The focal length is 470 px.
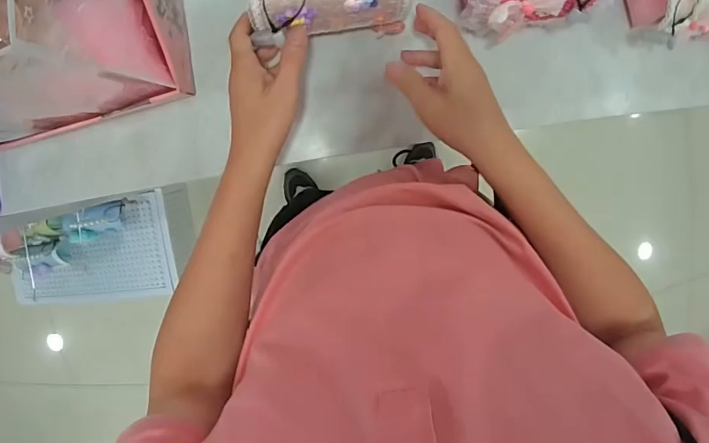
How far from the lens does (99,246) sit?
42.65 inches

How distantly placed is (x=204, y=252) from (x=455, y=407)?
0.872 feet

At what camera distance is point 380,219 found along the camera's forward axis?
0.363 metres

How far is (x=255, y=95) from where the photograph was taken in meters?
0.397

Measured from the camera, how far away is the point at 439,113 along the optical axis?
38.2cm

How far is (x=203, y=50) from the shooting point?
47.5 centimetres

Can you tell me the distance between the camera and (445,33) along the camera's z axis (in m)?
0.388

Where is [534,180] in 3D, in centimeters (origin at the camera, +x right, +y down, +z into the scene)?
(15.0, -3.3, 37.2)

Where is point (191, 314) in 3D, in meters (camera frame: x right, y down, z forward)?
(-0.141, 0.082, 0.387)

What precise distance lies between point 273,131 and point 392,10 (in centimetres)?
16.1

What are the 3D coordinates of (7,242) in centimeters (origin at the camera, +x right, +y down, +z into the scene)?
(-71.2, 5.3, 77.7)

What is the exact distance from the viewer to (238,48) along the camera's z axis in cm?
40.4

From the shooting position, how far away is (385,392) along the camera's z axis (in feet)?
0.777

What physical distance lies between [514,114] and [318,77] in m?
0.227

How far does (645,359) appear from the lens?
28.7 centimetres
